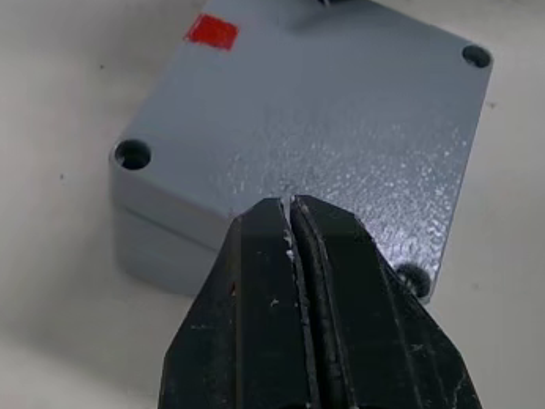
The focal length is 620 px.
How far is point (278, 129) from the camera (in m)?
0.134
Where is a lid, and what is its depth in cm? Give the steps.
Pixel: (329, 112)
Endpoints: (165, 71), (455, 193)
Span in the image = √((455 − 165)² + (193 − 71)²) = 315 px
Physical span ≈ 6.9 cm
Depth = focal length × physical span ÷ span in the image = 620 × 6.9 ÷ 315 = 13.6 cm
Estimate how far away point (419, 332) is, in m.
0.066
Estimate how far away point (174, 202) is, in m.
0.125
